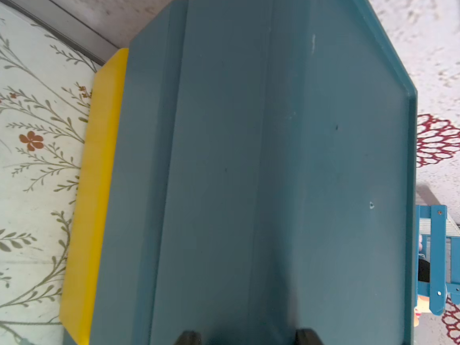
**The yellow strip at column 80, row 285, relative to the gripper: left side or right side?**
left

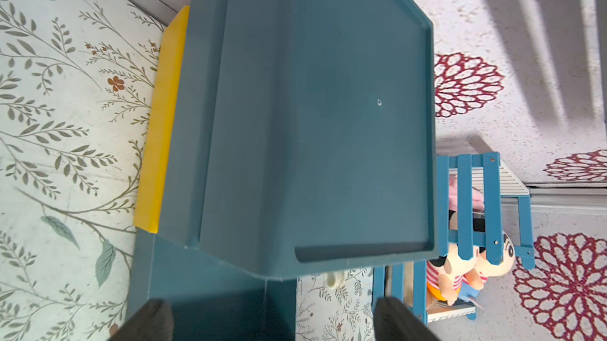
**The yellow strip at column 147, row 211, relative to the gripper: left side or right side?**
left

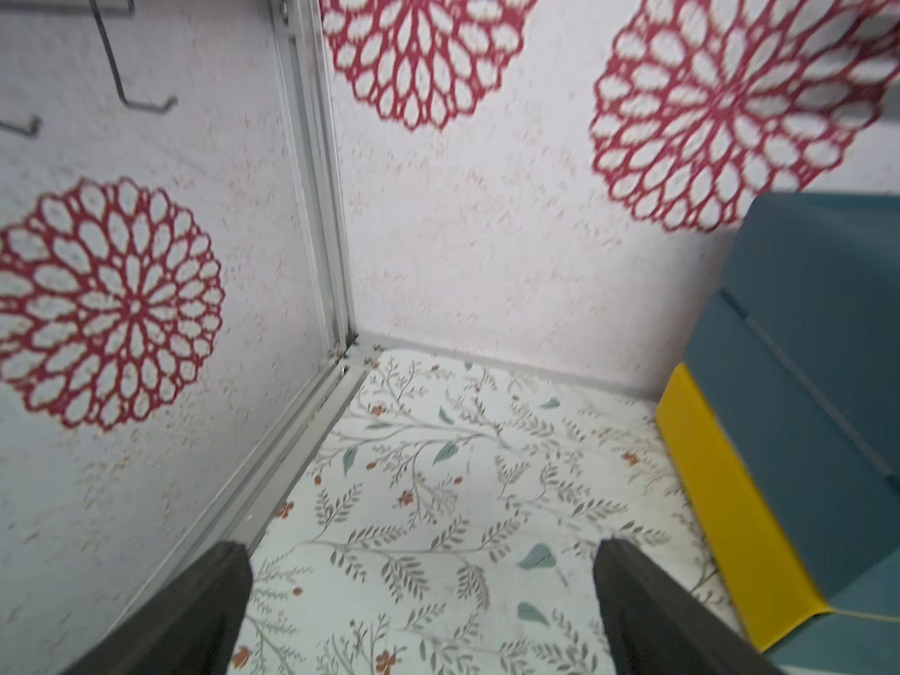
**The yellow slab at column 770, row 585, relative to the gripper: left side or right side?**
right

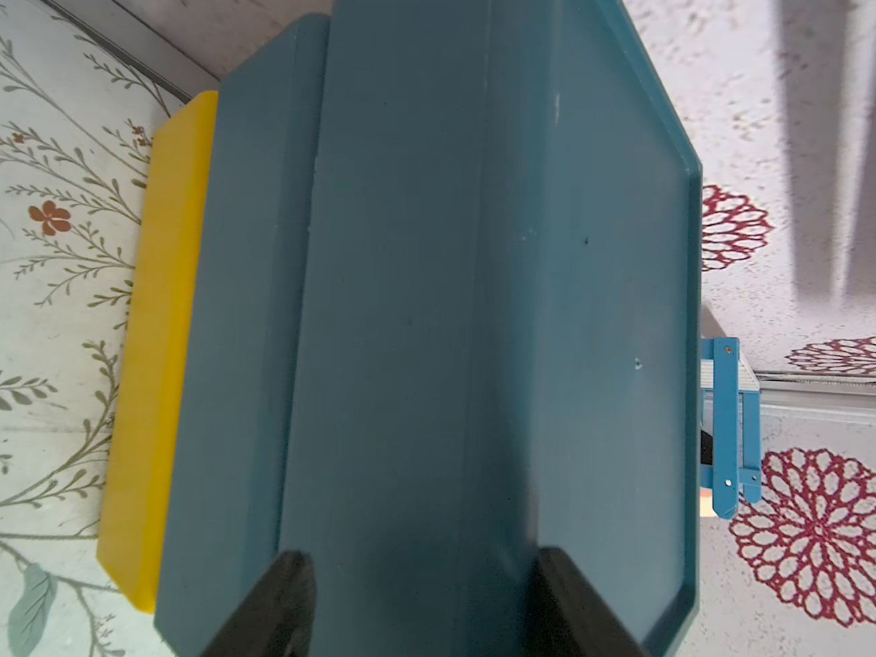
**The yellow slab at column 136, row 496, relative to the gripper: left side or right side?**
left

